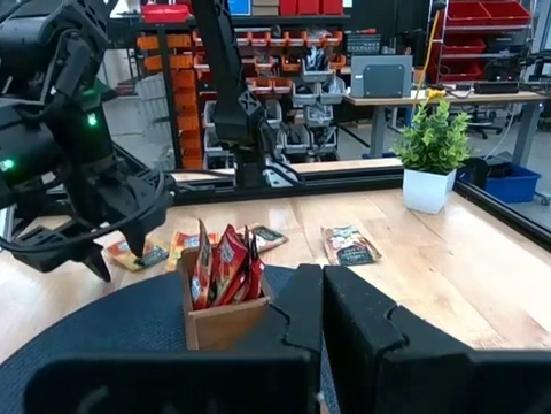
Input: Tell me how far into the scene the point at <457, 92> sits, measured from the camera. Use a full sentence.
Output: The estimated depth of the point at <457, 92> from the camera is 2.33 meters.
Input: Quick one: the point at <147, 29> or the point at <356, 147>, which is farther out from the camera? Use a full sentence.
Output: Seen from the camera, of the point at <356, 147> and the point at <147, 29> the further one is the point at <356, 147>.
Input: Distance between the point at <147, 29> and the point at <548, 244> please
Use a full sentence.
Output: Measured point to point, the point at <147, 29> and the point at <548, 244> are 2.46 meters apart.
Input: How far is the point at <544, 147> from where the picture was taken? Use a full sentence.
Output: The point at <544, 147> sits 3.66 meters from the camera.
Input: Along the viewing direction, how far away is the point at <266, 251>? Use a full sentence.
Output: The z-distance from the camera to the point at <266, 251> is 0.49 meters.
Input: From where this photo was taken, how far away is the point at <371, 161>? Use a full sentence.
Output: The distance between the lens and the point at <371, 161> is 0.82 meters.
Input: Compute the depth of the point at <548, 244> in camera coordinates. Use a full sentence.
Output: The depth of the point at <548, 244> is 0.46 meters.
